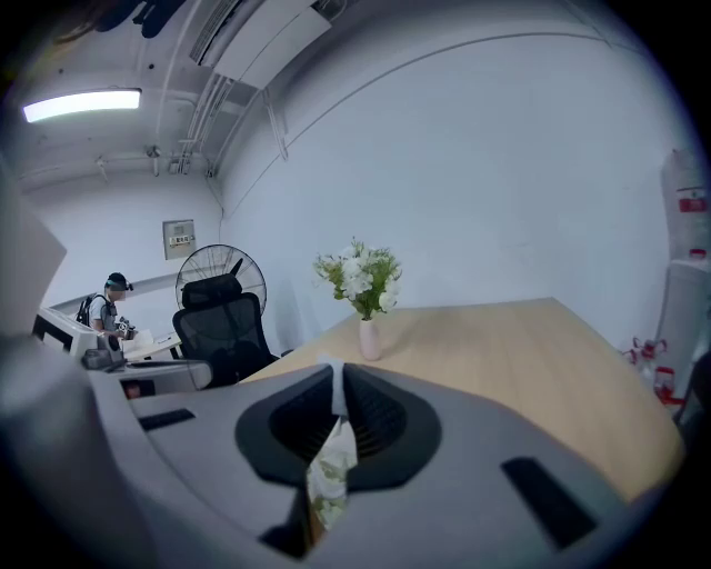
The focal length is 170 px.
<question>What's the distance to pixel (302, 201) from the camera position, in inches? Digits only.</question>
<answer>44.9</answer>
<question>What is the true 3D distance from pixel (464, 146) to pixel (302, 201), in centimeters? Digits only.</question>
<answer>104.6</answer>
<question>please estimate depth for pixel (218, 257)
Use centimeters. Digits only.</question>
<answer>112.6</answer>
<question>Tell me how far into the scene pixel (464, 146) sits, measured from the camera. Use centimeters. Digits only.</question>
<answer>51.6</answer>
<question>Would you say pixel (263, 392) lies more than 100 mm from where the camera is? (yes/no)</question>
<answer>No.</answer>
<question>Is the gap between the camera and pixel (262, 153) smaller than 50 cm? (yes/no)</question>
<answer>No.</answer>
